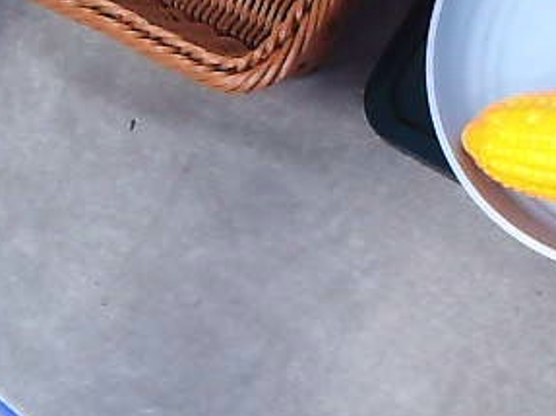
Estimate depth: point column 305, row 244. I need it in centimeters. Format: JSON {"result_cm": 39.5}
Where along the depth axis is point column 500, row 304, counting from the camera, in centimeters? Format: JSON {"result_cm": 34.2}
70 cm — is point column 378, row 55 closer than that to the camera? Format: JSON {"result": true}
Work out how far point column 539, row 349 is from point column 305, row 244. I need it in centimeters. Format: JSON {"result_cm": 11.8}
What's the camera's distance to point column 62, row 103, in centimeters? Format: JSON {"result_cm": 49.8}
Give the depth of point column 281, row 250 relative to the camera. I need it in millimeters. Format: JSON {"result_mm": 400}
